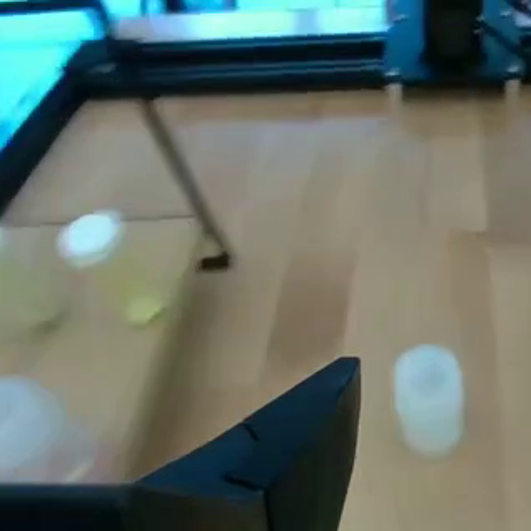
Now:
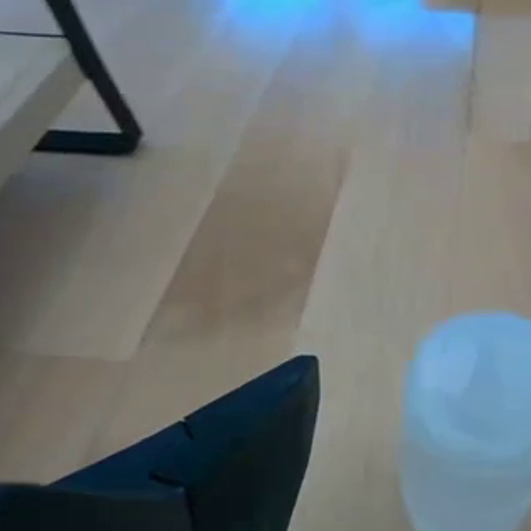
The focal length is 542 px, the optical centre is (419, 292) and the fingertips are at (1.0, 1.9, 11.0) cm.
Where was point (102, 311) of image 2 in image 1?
[237, 361]
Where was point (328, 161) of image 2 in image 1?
[342, 255]
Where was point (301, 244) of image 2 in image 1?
[335, 311]
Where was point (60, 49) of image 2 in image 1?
[196, 222]
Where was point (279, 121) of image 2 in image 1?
[311, 231]
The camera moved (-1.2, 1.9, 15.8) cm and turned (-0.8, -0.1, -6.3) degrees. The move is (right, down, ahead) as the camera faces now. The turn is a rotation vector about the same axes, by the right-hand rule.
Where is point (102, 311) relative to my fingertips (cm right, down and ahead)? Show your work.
In image 1: (237, 361)
Lens distortion: small
With the camera's turn undone = (237, 361) rotated by (0.8, 0.1, 6.3) degrees = (232, 333)
Disparity in x = 232 - 102 = 130 px
Pixels from centre = 232 - 419 = -187 px
Depth = (focal length × move right - pixels from centre × move ahead) / disparity = (542 × (-1.2) - (-187) × 15.8) / 130 = (-650.4 - (-2954.6)) / 130 = 2304.2 / 130 = 17.7 cm
Right of the camera = (x - centre x) × depth / focal length = (102 - 419) × 17.7 / 542 = -10.4 cm
Down from the camera = (y - centre y) × depth / focal length = (311 - 292) × 17.7 / 542 = 0.6 cm
Offset = (right, down, depth) - fingertips = (-10.4, 0.6, 17.7) - (1.0, 1.9, 11.0) = (-11.4, -1.3, 6.7) cm
Between the fingers? no
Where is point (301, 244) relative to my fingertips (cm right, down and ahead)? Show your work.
In image 1: (335, 311)
Lens distortion: small
With the camera's turn undone = (335, 311) rotated by (0.8, 0.1, 6.3) degrees = (335, 294)
Disparity in y = 294 - 244 = 50 px
Pixels from centre = 294 - 292 = 2 px
Depth = (focal length × move down - pixels from centre × move ahead) / disparity = (542 × 1.9 - 2 × 15.8) / 50 = (1029.8 - 31.6) / 50 = 998.2 / 50 = 20.0 cm
Right of the camera = (x - centre x) × depth / focal length = (301 - 419) × 20.0 / 542 = -4.4 cm
Down from the camera = (y - centre y) × depth / focal length = (244 - 292) × 20.0 / 542 = -1.8 cm
Offset = (right, down, depth) - fingertips = (-4.4, -1.8, 20.0) - (1.0, 1.9, 11.0) = (-5.4, -3.7, 9.0) cm
Between the fingers? no
